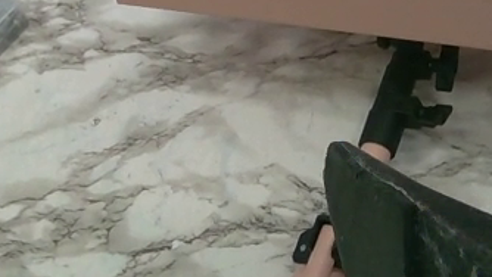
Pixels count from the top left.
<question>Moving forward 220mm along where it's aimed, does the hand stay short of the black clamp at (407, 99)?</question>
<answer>nope</answer>
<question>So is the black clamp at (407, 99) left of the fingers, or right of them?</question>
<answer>right</answer>
